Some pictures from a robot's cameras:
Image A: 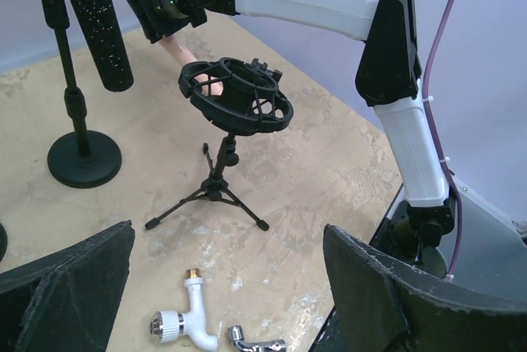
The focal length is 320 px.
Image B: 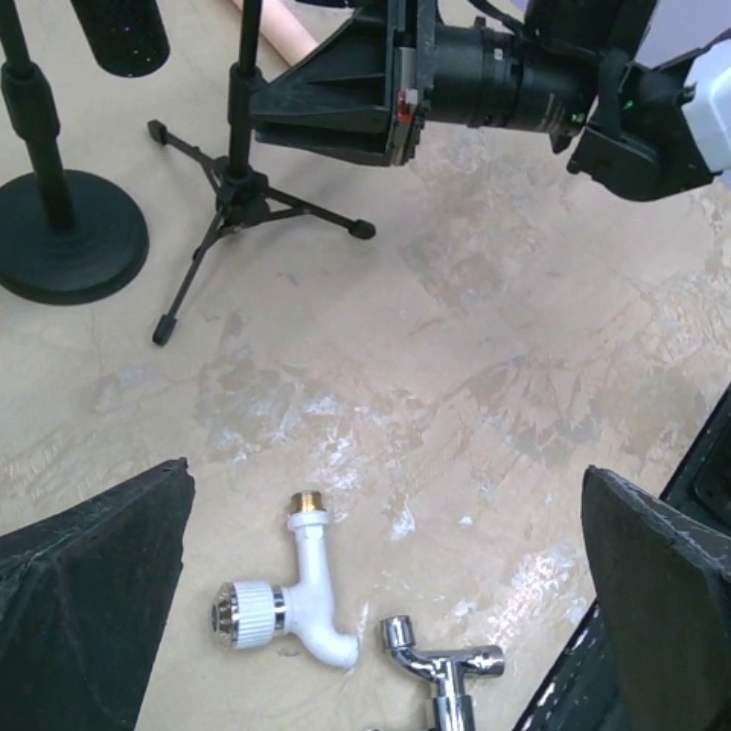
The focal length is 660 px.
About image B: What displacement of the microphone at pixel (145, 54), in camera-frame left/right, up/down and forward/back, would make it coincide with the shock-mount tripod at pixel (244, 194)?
0.015 m to the right, 0.036 m down, 0.132 m forward

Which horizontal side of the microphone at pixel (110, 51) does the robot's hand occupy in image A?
right

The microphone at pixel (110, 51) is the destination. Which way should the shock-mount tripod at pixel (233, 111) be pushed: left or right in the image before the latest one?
left

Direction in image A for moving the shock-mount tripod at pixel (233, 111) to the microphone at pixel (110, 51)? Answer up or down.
up

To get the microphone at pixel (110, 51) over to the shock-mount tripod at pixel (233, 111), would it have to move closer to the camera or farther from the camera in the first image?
closer

